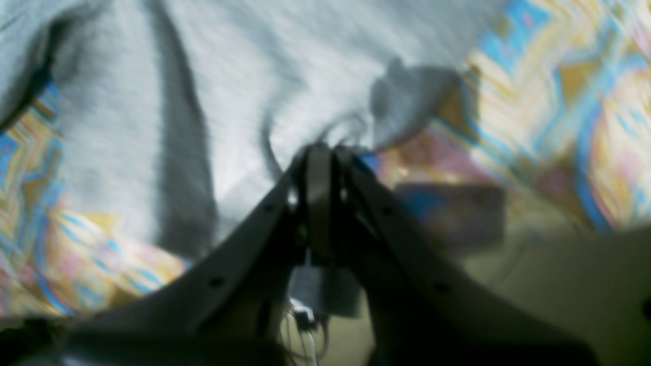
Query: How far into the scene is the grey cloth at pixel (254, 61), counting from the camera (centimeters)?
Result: The grey cloth at pixel (254, 61) lies at roughly 11.1 cm from the camera.
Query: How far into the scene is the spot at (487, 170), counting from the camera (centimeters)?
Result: The spot at (487, 170) lies at roughly 11.2 cm from the camera.
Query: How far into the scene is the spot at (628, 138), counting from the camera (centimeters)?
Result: The spot at (628, 138) lies at roughly 10.5 cm from the camera.
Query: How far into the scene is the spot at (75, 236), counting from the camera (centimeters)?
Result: The spot at (75, 236) lies at roughly 12.9 cm from the camera.
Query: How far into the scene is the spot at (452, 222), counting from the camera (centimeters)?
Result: The spot at (452, 222) lies at roughly 11.5 cm from the camera.
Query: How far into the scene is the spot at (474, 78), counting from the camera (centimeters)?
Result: The spot at (474, 78) lies at roughly 10.9 cm from the camera.
